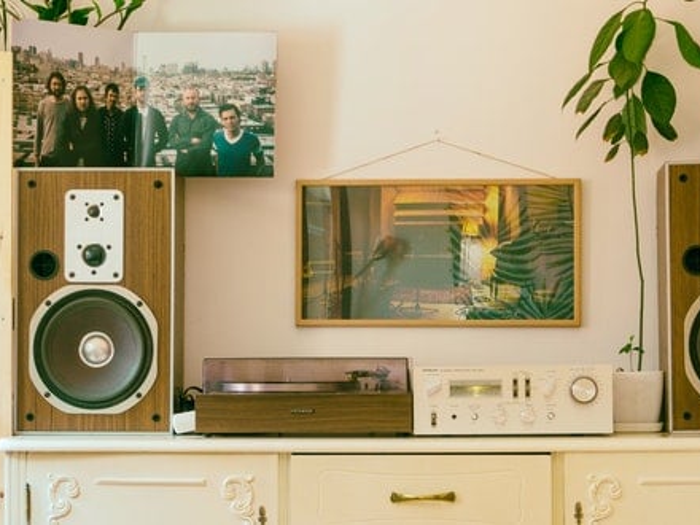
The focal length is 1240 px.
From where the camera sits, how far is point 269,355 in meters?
2.84

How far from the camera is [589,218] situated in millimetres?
2826

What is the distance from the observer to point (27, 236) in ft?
8.22

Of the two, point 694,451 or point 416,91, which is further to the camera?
point 416,91

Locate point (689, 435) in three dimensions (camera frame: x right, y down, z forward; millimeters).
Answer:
(678, 345, 2481)

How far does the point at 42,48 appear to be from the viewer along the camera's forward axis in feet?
8.72

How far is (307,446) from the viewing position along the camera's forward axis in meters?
2.38

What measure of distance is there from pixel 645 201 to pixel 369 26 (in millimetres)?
747

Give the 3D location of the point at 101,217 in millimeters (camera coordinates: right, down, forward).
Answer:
(-505, -92, 2501)

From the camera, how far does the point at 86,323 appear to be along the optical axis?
8.22ft

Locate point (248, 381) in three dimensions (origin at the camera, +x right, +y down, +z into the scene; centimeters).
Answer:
(-21, 24, 254)

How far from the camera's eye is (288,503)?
2.39 metres

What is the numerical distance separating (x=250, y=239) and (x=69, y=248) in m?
0.49

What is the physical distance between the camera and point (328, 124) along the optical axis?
2851mm

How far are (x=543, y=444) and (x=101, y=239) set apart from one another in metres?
0.97

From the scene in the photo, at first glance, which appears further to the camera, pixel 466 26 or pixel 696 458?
pixel 466 26

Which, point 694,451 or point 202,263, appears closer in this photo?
point 694,451

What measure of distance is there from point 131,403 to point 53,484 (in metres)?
0.22

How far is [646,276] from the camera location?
280 centimetres

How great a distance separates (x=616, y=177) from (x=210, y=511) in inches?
46.8

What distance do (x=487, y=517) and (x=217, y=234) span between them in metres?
0.92
